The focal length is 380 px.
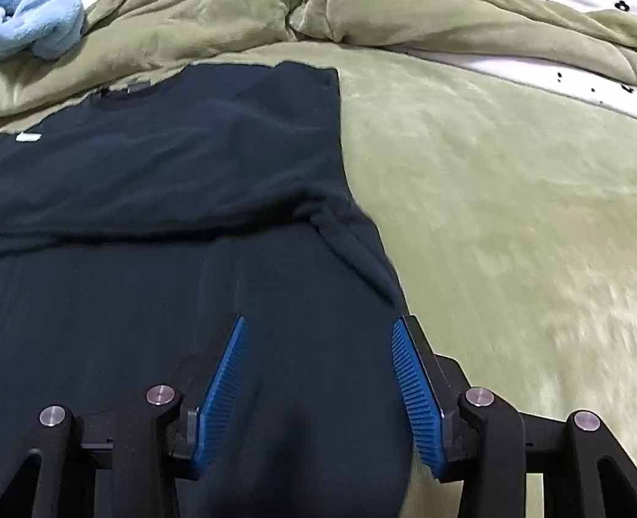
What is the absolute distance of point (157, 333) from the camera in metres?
0.213

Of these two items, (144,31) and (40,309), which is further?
(144,31)

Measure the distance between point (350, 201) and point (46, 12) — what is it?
62.0cm

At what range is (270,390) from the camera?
0.604 ft

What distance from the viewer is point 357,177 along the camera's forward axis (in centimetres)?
30.6

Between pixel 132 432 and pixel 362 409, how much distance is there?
12.7 cm

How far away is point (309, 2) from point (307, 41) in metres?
0.064

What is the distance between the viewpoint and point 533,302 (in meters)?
0.216

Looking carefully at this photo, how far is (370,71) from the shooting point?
1.426ft

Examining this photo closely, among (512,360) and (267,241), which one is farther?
(267,241)

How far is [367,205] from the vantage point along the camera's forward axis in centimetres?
28.5

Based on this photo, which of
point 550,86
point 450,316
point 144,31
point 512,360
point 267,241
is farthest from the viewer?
point 144,31

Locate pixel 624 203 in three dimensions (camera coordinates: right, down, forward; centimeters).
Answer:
(28.6, -4.5, 26.3)

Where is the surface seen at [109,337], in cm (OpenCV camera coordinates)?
(-13.4, 5.3, 21.3)

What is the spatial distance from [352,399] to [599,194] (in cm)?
28.9

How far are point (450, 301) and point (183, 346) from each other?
0.164 m

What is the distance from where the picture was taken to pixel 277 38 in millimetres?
508

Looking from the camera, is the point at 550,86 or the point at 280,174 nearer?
the point at 280,174

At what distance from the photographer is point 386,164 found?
1.033 feet

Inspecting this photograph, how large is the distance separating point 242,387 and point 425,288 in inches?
4.98

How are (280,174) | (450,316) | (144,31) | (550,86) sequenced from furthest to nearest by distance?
(144,31), (550,86), (280,174), (450,316)

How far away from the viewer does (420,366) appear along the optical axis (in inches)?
3.67

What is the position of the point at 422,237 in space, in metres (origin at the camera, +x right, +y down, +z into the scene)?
(0.074, -0.015, 0.259)
